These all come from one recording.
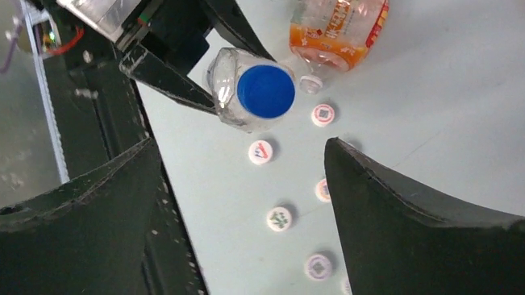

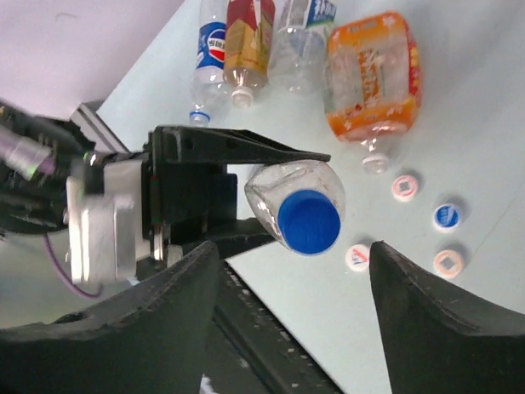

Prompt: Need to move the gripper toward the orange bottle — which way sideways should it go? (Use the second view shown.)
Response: Right.

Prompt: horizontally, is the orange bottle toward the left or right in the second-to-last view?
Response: Right.

